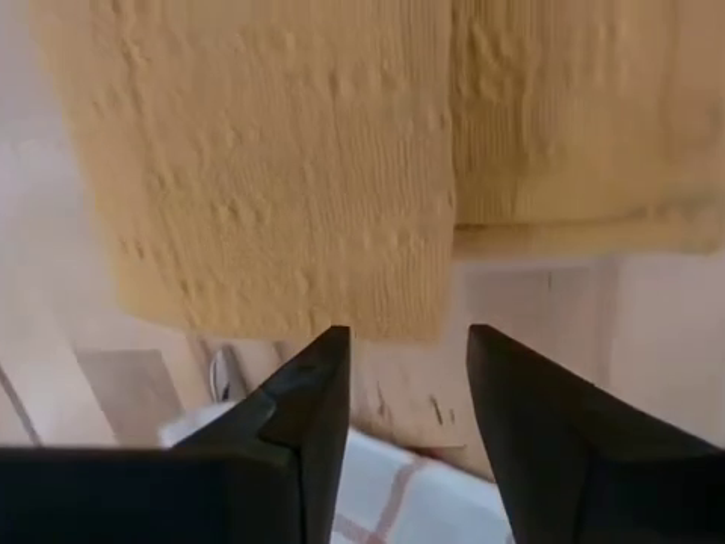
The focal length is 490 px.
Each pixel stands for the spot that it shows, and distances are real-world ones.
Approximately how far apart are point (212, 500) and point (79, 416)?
25.5 centimetres

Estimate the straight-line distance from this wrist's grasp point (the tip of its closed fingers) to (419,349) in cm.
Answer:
8.6

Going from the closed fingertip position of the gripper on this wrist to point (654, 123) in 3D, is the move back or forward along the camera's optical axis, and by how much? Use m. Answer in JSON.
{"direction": "forward", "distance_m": 0.029}

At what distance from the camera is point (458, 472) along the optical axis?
0.704 ft

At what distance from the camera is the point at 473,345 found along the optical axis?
4.08 inches

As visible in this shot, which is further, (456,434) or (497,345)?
(456,434)

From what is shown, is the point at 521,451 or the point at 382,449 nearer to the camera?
the point at 521,451

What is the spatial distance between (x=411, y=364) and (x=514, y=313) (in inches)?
1.80

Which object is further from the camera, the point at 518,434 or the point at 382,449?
the point at 382,449

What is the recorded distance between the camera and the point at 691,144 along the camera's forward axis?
14.0 centimetres

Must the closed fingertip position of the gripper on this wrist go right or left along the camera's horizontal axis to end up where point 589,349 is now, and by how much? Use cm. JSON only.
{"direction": "right", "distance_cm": 7.3}

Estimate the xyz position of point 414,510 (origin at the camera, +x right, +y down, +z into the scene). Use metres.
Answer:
(0.023, 0.106, 0.218)

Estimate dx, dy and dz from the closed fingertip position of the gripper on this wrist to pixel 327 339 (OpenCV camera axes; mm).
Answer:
(-18, -5, -13)

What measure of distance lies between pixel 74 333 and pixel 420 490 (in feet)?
0.56

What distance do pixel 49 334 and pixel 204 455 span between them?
231mm

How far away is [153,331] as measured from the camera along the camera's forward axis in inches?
8.40

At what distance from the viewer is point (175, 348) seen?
215 mm

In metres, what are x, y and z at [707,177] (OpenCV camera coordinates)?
(0.103, -0.028, 0.144)

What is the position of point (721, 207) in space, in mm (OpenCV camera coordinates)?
(110, -20, 148)

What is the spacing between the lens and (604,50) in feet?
0.43

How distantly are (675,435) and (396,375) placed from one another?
0.467ft

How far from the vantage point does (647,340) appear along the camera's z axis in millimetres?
175

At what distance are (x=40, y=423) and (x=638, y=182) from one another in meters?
0.29

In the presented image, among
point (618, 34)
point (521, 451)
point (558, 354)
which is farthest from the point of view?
point (558, 354)

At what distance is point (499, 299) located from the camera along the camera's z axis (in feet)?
0.58

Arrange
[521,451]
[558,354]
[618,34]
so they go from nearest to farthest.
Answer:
[521,451] < [618,34] < [558,354]

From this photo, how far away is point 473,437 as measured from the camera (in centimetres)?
20.8
